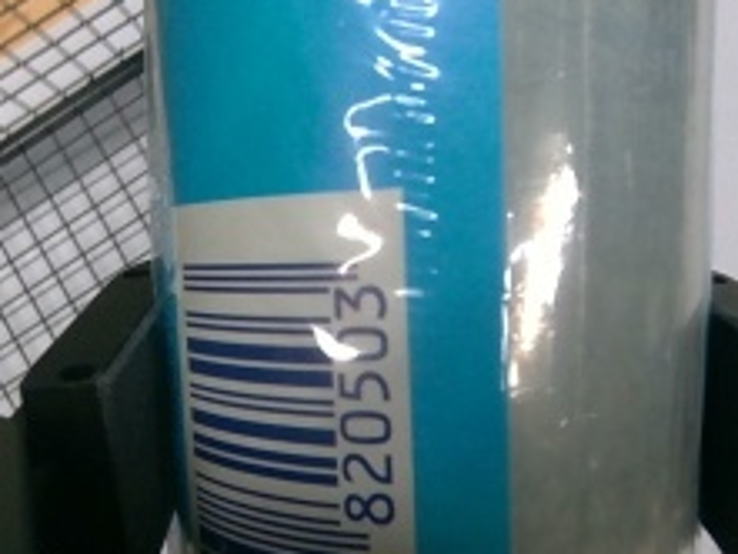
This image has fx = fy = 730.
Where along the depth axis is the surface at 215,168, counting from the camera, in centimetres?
~7.2 cm.

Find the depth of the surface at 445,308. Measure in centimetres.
~6.5 cm.

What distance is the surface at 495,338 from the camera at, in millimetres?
~66 mm.

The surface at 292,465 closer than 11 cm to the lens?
Yes.

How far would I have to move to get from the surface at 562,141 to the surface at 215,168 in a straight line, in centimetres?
~3.3 cm.

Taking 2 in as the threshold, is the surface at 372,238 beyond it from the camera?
Yes.

